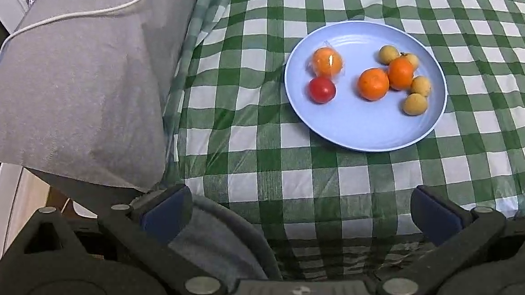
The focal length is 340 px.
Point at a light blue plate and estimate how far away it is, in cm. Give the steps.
Location: (352, 121)
Opposite edges: (293, 49), (436, 121)
Span in the image = sqrt((436 - 293)**2 + (121 - 49)**2) = 160 px
True span ~ 19.2 cm
Distance = focal length * true span / span in the image = 340 * 19.2 / 160 = 40.8 cm
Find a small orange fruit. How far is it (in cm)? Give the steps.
Location: (374, 81)
Opposite edges: (361, 95), (384, 72)
Span in the image = sqrt((384 - 361)**2 + (95 - 72)**2) = 33 px
True span ~ 3.8 cm
Distance = focal length * true span / span in the image = 340 * 3.8 / 33 = 39.2 cm
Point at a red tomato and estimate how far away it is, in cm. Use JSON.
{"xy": [321, 89], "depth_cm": 37.9}
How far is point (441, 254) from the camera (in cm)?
6.9
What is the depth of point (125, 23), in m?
0.298
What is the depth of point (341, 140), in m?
0.365
